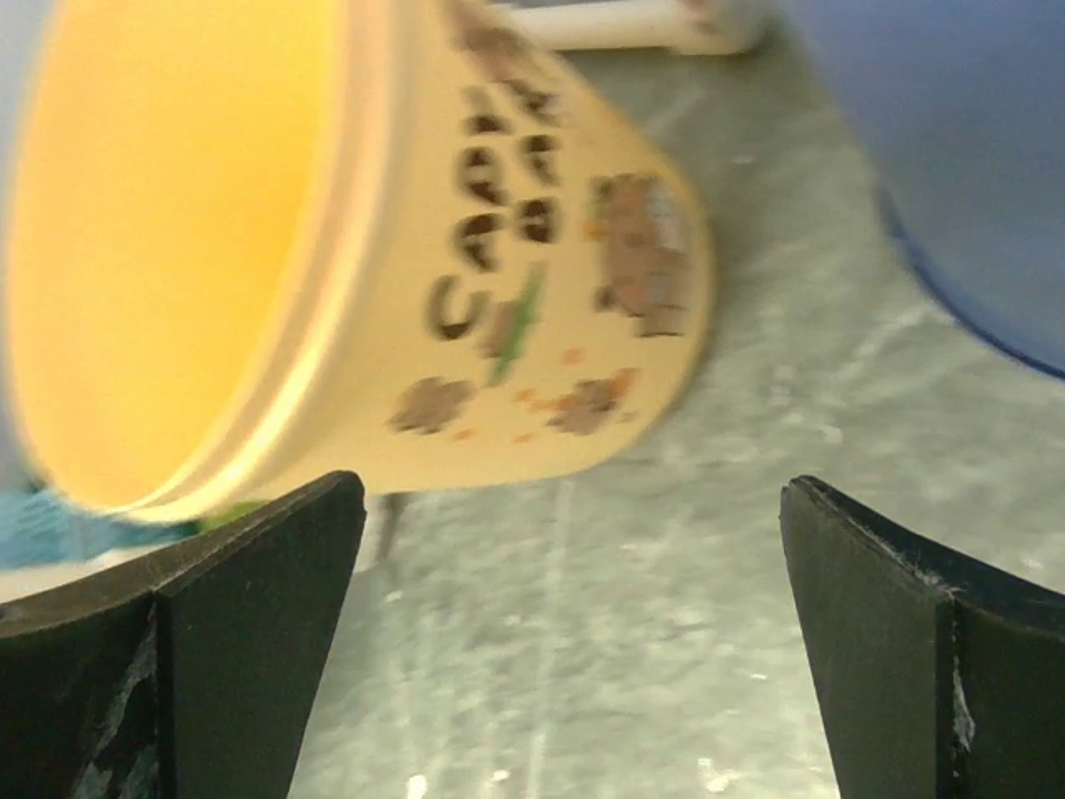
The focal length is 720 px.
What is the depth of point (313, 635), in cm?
12.4
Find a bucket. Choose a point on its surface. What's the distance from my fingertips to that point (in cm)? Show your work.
Where the fingertips would meet: at (572, 487), depth: about 14.9 cm
Bucket: at (360, 258), depth: about 18.7 cm
Ahead = object depth - fingertip depth = 18.7 - 14.9 = 3.8 cm
Right of the fingertips: about -5.7 cm
Down from the fingertips: about -5.4 cm
Distance = sqrt(ahead^2 + right^2 + down^2) = sqrt(3.8^2 + (-5.7)^2 + (-5.4)^2) = 8.7 cm
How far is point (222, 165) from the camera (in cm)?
34.2
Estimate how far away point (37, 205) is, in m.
0.30
